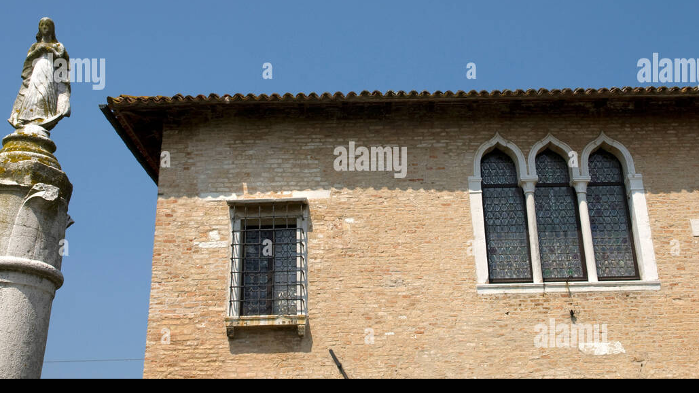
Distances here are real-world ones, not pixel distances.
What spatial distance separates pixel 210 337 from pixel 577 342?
4.86m

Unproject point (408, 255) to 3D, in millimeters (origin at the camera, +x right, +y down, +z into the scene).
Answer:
(821, 815, 10980)

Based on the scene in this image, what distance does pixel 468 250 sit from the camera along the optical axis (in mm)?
10973

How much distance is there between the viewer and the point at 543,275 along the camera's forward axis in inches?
432

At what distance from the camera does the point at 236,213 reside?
11415 mm

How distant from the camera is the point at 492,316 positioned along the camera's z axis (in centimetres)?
1056

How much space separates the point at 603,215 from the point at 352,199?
363 centimetres

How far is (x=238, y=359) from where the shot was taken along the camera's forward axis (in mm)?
10461

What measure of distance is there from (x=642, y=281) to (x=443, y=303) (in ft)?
8.89

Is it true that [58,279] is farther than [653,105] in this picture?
No

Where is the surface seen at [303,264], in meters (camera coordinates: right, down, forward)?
(-0.63, 0.95, 11.02)

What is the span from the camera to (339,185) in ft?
37.6

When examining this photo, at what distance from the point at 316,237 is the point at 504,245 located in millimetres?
2654

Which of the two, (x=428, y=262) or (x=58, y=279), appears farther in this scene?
(x=428, y=262)

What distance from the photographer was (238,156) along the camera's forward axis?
11739 millimetres

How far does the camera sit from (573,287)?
10666mm

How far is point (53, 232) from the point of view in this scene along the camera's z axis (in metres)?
9.28

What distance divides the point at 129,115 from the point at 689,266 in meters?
8.29

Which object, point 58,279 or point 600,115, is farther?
point 600,115

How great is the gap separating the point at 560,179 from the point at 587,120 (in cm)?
104

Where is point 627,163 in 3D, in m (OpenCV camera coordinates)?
(4.07, -0.48, 11.49)
